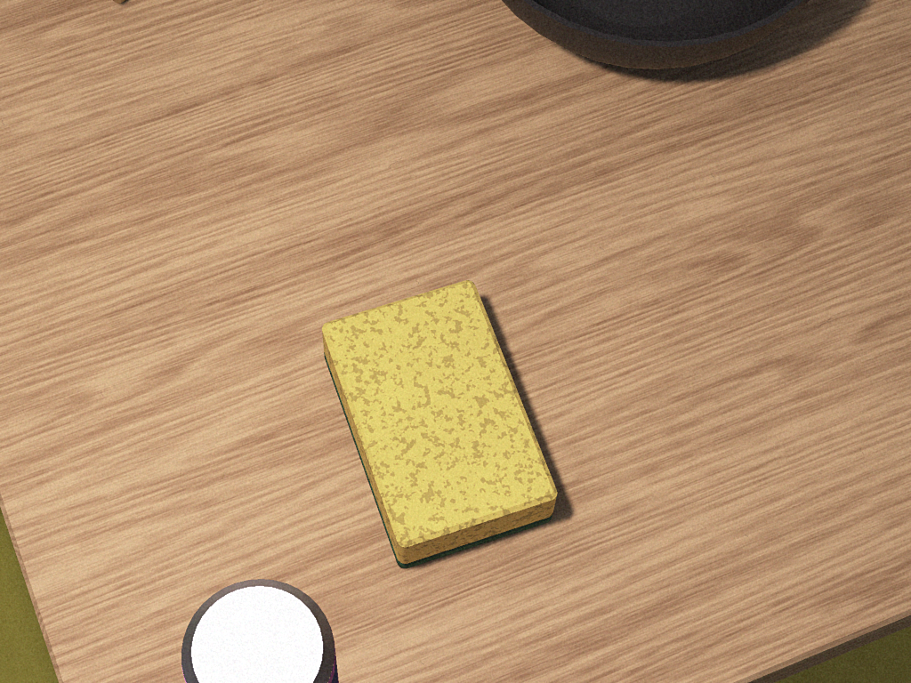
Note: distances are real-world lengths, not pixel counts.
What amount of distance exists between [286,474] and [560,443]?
0.398 feet

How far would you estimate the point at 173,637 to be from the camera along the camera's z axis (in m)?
0.778

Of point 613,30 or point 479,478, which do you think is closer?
point 479,478

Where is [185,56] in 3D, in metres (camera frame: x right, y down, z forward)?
(-0.131, -0.138, 0.900)

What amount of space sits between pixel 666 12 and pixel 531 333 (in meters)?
0.187

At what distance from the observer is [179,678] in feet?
2.529

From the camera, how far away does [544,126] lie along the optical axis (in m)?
0.889

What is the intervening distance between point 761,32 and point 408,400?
0.234 metres

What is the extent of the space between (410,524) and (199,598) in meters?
0.097

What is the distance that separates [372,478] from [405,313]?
7.5cm

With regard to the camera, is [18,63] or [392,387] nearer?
[392,387]

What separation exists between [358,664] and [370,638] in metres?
0.012

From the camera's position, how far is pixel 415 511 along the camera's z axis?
77.1cm

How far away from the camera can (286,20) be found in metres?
0.910

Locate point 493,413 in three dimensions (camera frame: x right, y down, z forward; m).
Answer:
(0.016, 0.030, 0.791)

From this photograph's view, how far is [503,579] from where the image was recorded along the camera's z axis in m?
0.793

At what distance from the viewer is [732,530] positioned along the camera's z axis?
0.805 m

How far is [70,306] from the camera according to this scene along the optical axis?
0.841 m

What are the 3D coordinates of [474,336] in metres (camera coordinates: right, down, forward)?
(0.008, -0.002, 0.806)

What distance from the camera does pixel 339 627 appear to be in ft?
2.566
